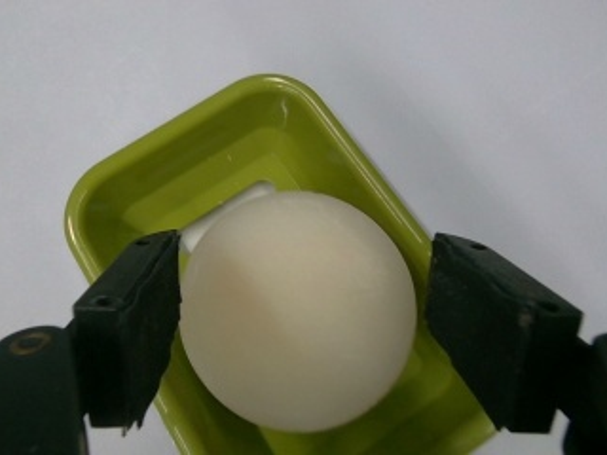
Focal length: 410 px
Between the point at (346, 72) and the point at (422, 266), the more distant from the lens is the point at (346, 72).
Relative to the camera, the green soap dish at pixel (118, 215) sits at a depth of 13.7 centimeters.
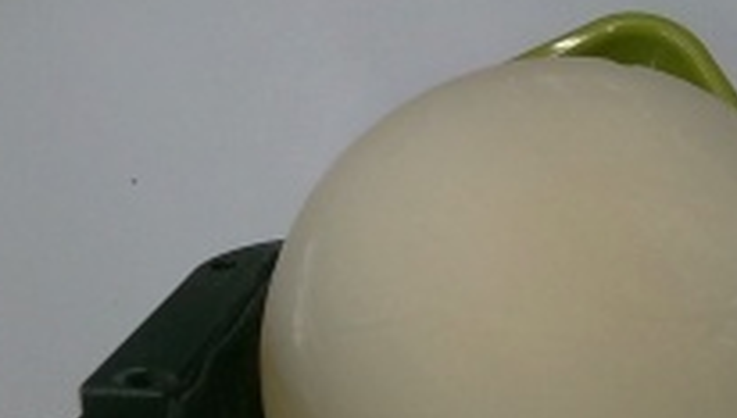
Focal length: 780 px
Between the green soap dish at pixel (635, 37) and the ball at pixel (574, 355), the more distant from the lens is the green soap dish.
Relative to the camera, the point at (706, 334) sits at a depth of 6.5 centimeters.
